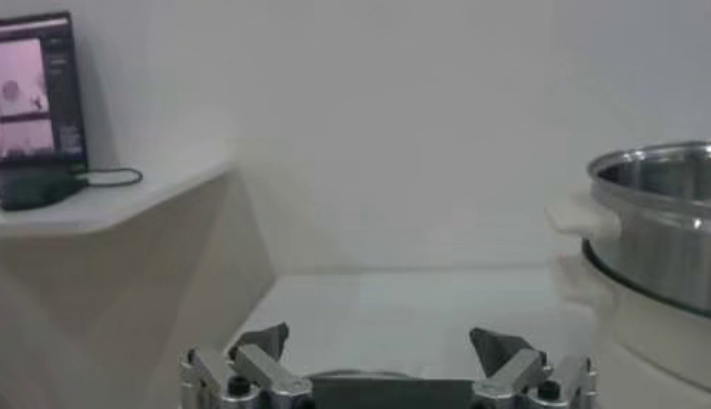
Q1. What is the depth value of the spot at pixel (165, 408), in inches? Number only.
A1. 37

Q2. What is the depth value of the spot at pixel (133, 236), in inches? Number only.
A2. 34

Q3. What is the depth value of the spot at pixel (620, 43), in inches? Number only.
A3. 26

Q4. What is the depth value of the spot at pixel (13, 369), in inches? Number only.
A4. 38

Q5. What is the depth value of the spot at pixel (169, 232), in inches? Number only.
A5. 34

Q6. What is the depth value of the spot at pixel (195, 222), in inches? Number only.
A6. 33

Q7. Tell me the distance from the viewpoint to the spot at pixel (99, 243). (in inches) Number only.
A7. 35

